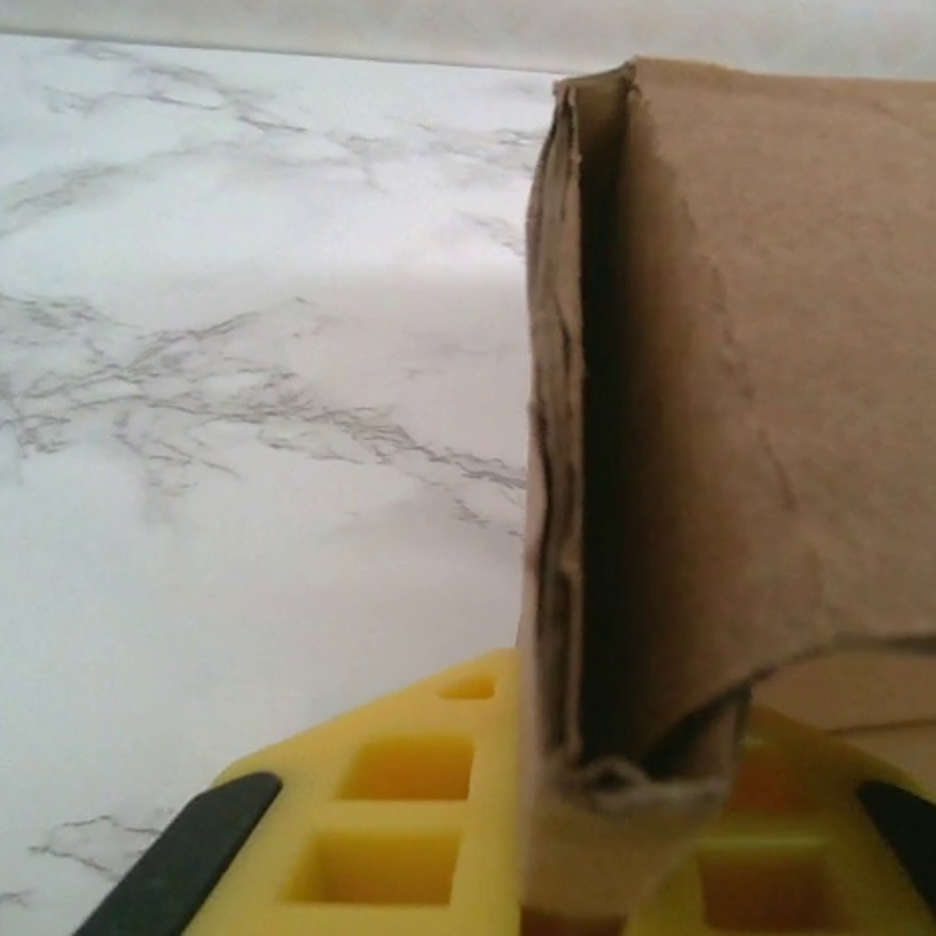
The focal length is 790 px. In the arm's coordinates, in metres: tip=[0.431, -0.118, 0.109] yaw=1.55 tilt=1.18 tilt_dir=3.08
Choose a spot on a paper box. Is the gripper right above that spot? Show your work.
Paper box: pixel (888, 374)
Where the gripper would land: (528, 855)
Gap right in the picture ≈ 0.019 m
Gap up in the picture ≈ 0.005 m
Picture right, in the arm's axes = (cos(yaw), sin(yaw)) = (cos(1.55), sin(1.55)) = (0.021, 1.000)
Picture up, in the arm's axes = (-sin(yaw), cos(yaw)) = (-1.000, 0.021)
Move = gap right × picture right + gap up × picture up = 0.019 × (0.021, 1.000) + 0.005 × (-1.000, 0.021) = (-0.005, 0.019) m
Goal = tip + move = (0.431, -0.118) + (-0.005, 0.019) = (0.426, -0.099) m
Distance to move = √((-0.005)² + 0.019²) = 0.01965 m
Lined up (within 0.02 m)? 0.01965 < 0.02, so yes
